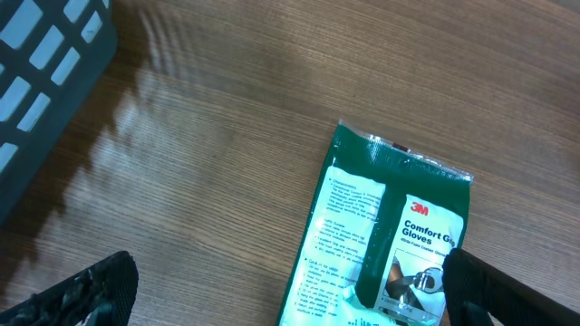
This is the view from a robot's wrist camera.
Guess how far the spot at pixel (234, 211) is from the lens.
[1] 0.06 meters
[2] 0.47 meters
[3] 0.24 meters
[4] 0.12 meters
[3]
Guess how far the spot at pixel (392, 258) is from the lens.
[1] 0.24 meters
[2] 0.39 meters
[1]
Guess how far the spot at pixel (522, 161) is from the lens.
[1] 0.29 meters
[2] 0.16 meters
[1]
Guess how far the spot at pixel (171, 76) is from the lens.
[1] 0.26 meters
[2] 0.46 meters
[1]
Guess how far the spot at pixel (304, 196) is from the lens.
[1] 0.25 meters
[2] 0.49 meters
[1]
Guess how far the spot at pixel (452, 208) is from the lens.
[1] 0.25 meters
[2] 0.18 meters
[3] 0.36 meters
[1]
